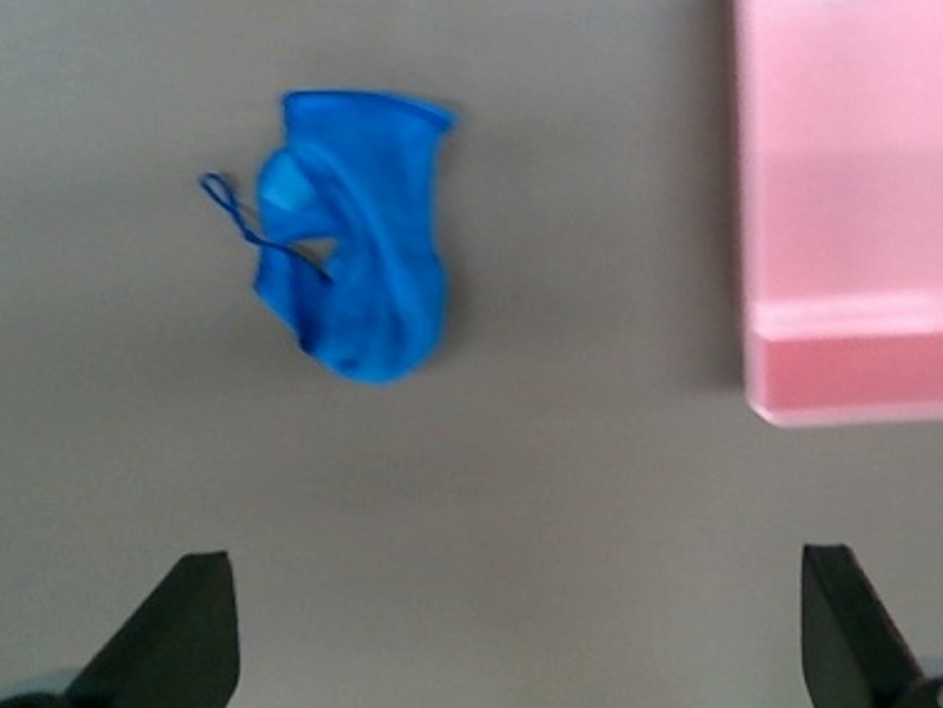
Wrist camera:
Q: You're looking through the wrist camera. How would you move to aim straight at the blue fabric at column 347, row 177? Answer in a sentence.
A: Centering the claw on the blue fabric means moving it 4.8 inches to the left and 1.4 inches up.
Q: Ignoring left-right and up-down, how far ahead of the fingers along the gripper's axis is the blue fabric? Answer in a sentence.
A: The remaining forward travel before the fingers are even with the blue fabric is 16.0 inches.
